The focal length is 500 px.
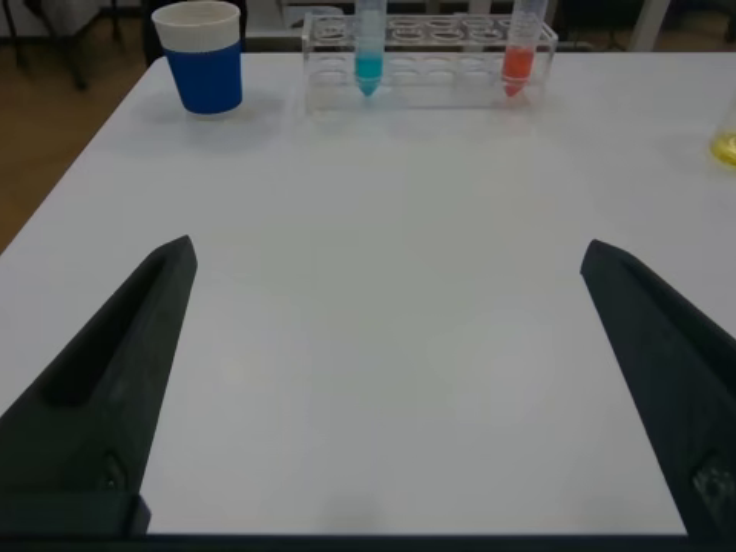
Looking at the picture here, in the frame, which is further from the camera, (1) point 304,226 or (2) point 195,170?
(2) point 195,170

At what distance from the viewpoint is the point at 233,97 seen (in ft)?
1.576

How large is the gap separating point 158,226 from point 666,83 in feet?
1.853

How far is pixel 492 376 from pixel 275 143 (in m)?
0.293

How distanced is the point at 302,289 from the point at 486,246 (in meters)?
0.133

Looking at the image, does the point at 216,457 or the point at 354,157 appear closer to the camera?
the point at 216,457

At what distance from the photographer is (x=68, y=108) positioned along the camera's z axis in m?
2.099

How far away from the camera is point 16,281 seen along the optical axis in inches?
12.46

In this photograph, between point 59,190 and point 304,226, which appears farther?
point 59,190

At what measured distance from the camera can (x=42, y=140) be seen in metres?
1.893

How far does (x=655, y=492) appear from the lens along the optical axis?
0.231 meters

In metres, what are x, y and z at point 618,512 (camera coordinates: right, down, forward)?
(0.112, 0.106, 0.223)

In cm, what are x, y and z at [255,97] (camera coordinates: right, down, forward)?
(-12.0, -18.9, 51.9)

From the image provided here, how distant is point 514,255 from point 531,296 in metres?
0.040

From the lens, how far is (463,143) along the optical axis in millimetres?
459

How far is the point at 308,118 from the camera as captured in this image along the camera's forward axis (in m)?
0.487

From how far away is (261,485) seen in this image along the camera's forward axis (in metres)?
0.227

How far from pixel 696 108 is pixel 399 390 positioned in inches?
18.78

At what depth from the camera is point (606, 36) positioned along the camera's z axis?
9.366ft

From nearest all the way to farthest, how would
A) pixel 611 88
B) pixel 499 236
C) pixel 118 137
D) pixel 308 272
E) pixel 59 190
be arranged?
pixel 308 272
pixel 499 236
pixel 59 190
pixel 118 137
pixel 611 88

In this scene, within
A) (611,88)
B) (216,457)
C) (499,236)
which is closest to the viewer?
(216,457)

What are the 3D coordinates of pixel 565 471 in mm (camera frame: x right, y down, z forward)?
(93, 92, 236)

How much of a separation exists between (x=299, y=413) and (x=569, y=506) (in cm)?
13.3
